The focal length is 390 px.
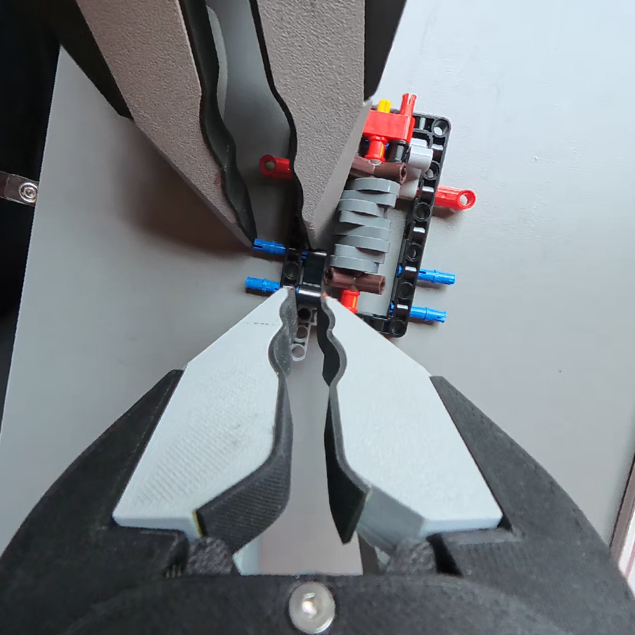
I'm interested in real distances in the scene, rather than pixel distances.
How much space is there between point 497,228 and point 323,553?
0.17 meters

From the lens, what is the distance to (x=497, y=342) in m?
0.18

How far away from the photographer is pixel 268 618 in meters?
0.05

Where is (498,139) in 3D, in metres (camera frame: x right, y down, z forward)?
(0.075, -0.073, 0.169)

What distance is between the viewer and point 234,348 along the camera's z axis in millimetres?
103

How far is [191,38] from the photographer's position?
0.332 ft

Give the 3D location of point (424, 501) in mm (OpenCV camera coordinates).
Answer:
(18, 31, 66)

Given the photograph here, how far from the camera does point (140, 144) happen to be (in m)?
0.17

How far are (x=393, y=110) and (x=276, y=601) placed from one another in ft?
0.57

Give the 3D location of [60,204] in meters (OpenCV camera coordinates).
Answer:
(-0.112, -0.049, 0.173)

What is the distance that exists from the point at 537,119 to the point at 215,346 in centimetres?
16.1

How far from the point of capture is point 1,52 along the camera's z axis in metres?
0.21

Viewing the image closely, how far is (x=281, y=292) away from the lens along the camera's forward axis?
13.0 cm

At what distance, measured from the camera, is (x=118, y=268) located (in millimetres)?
175

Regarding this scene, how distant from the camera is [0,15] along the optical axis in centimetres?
21.1
